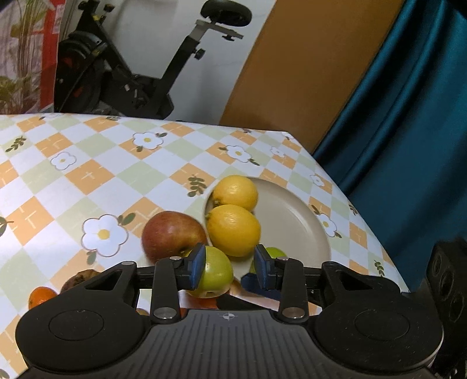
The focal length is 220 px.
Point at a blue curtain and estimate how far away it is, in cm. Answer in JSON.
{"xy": [408, 145], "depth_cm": 38.0}
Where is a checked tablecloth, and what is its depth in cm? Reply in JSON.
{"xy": [88, 175], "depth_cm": 25.4}
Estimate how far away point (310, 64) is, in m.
0.475
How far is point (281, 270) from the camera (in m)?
0.109
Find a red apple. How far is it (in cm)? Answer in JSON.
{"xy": [172, 236], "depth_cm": 18.3}
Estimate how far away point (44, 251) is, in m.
0.164
